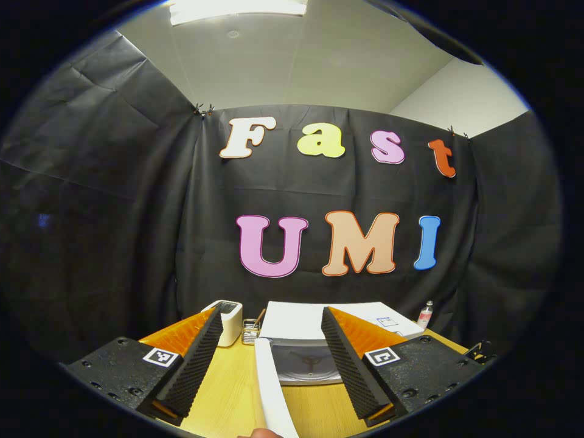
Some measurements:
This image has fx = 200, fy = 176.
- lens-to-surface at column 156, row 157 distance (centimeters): 64.2
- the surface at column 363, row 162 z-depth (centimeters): 85.8
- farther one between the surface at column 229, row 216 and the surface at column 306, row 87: surface at column 306, row 87
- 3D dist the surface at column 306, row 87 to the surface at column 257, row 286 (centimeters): 194.6
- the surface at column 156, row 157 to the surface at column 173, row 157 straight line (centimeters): 11.6
